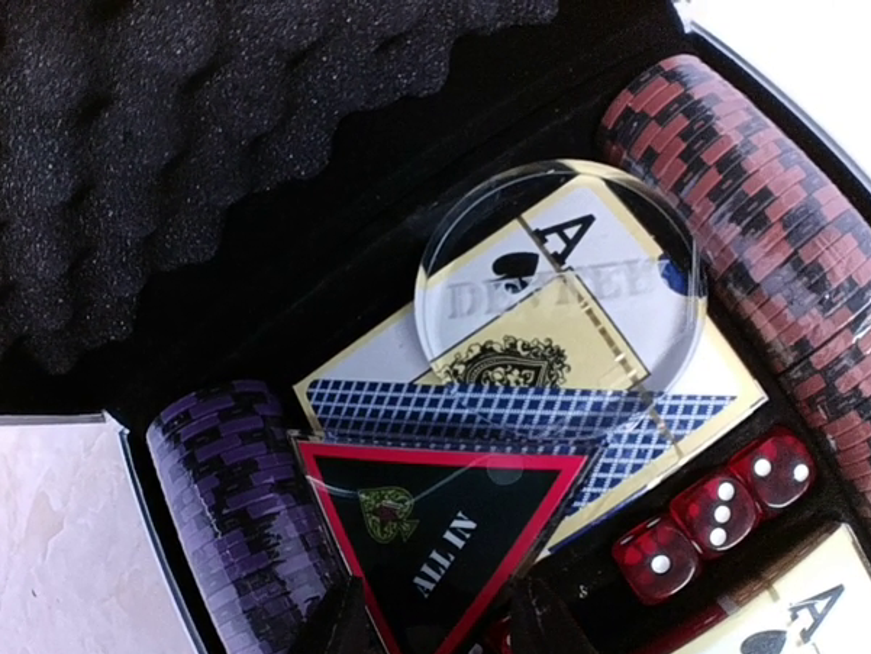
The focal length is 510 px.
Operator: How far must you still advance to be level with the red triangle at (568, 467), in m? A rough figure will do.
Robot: Around 0.01 m forward.
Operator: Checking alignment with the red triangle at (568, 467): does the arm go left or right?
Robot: It's right for the red triangle at (568, 467).
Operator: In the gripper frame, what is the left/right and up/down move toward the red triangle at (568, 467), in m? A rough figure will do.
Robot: It's 0.02 m right and 0.03 m up.
